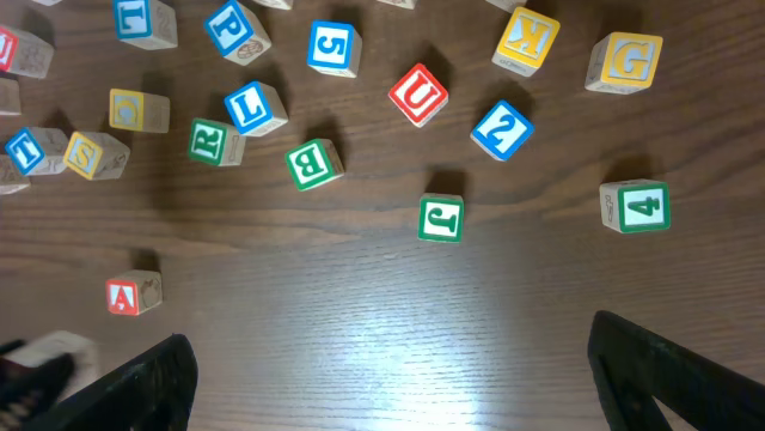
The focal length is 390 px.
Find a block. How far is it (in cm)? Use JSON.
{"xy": [636, 211], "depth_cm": 24.9}
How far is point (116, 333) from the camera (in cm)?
37.0
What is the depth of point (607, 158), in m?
0.275
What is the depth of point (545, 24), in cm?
24.1
